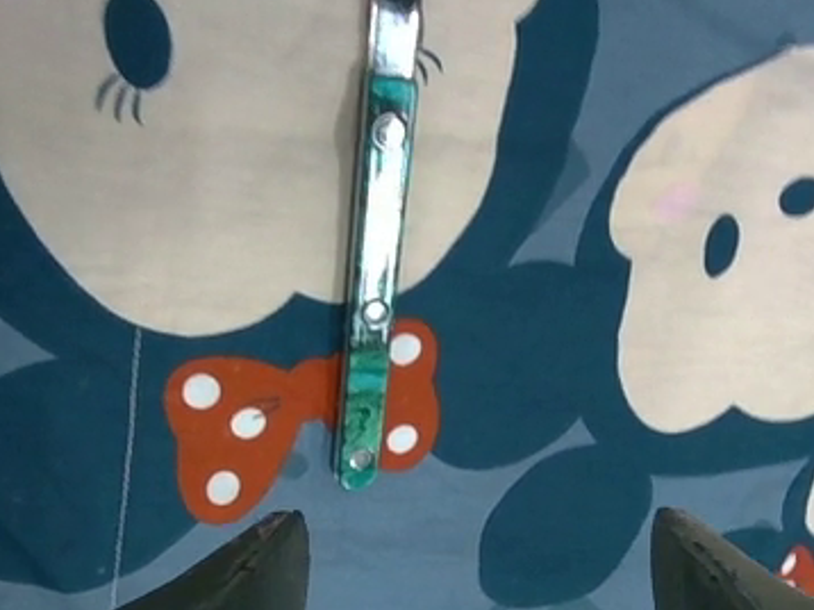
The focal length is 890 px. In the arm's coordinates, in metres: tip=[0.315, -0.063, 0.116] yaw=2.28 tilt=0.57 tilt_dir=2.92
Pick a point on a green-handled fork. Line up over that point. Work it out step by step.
Green-handled fork: pixel (380, 231)
Where the gripper would land: (299, 312)
Offset right in the picture ≈ 0.022 m
Offset up in the picture ≈ 0.019 m
Picture right, in the arm's axes = (cos(yaw), sin(yaw)) = (cos(2.28), sin(2.28)) = (-0.651, 0.759)
Picture up, in the arm's axes = (-sin(yaw), cos(yaw)) = (-0.759, -0.651)
Move = offset right × picture right + offset up × picture up = 0.022 × (-0.651, 0.759) + 0.019 × (-0.759, -0.651) = (-0.029, 0.004) m
Target = tip + move = (0.315, -0.063) + (-0.029, 0.004) = (0.286, -0.059) m
Length of the move = √((-0.029)² + 0.004²) = 0.029 m
Lined up to begin with (within 0.02 m)? 0.029 ≥ 0.02, so no
